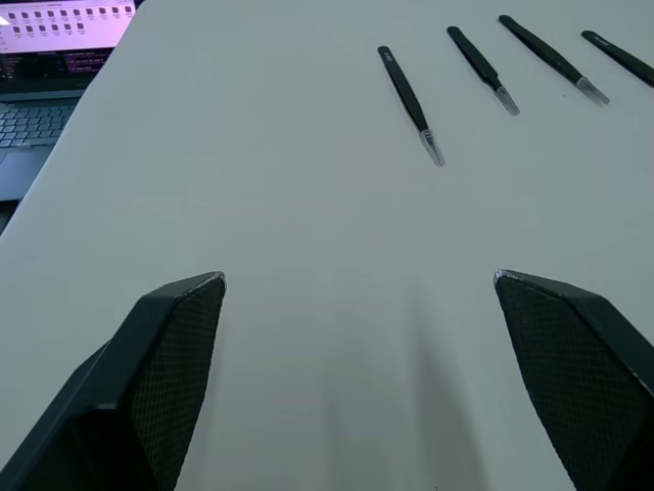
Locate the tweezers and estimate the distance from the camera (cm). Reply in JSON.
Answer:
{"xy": [409, 100], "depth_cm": 23.6}

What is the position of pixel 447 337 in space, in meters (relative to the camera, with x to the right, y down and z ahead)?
(0.043, 0.033, 0.146)

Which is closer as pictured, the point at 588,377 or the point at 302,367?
the point at 588,377

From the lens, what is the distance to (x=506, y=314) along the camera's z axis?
0.098 metres

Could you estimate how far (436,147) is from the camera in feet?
0.694

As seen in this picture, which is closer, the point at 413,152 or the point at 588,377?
the point at 588,377

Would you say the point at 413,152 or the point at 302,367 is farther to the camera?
the point at 413,152

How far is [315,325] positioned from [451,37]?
241 mm

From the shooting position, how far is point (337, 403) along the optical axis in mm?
133

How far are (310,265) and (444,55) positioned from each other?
19.1cm

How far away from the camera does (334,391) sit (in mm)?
136

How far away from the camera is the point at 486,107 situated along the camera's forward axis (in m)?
0.232

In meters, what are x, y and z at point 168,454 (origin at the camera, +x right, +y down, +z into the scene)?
(-0.027, 0.035, 0.067)

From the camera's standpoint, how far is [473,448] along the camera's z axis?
0.401 feet

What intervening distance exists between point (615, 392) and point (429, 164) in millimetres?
157

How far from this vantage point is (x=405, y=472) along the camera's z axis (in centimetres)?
12.0

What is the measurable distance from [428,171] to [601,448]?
0.153m

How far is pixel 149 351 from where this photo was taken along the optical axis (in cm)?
6.2
